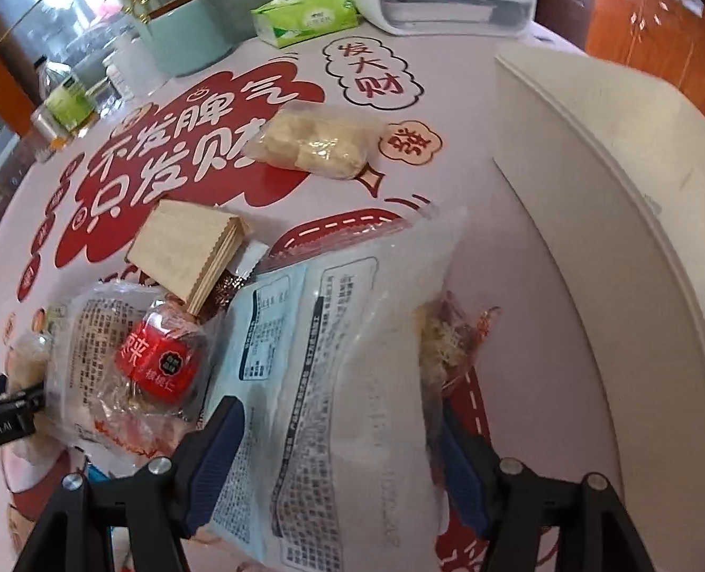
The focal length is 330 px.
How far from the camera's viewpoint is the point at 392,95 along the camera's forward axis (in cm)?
25.1

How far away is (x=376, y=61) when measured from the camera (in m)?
0.29

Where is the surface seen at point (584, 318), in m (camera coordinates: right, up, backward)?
(0.123, -0.014, -0.139)

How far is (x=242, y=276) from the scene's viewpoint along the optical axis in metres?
0.16

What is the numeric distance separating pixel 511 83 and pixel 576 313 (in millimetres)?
128

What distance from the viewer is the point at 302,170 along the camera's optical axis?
21.0 centimetres

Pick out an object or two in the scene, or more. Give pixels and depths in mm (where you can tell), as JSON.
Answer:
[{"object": "small red pack", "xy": [156, 359], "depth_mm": 114}, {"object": "pale biscuit pack", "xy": [316, 144], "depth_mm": 193}, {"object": "teal canister", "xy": [184, 31]}, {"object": "wafer pack", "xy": [188, 253], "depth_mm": 158}, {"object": "white bin", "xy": [622, 216]}]

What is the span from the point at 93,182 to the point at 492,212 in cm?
40.3

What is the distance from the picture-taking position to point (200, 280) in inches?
5.78

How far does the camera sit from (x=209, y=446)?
0.08 meters

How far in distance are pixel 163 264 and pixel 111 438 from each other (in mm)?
101

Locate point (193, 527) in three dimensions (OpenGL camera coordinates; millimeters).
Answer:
(-38, -57, -55)

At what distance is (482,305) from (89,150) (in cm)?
52.7

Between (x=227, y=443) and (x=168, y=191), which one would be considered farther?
(x=168, y=191)

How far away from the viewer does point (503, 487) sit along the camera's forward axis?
2.55 inches

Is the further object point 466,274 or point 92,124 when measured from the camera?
point 92,124

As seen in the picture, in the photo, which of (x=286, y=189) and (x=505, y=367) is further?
(x=286, y=189)

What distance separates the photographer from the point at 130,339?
122 mm
